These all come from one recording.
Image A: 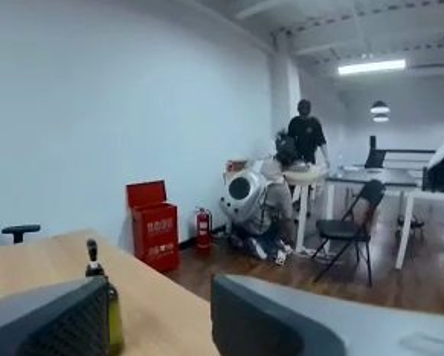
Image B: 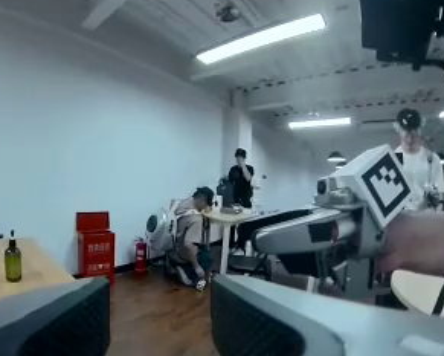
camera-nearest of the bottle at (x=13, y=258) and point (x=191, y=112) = bottle at (x=13, y=258)
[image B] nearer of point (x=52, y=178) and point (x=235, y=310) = point (x=235, y=310)
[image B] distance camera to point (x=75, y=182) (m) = 1.8
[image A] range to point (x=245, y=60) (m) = 2.7
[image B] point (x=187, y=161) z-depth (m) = 3.0
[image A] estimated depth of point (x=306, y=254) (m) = 2.3
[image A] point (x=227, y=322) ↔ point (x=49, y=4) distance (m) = 1.8
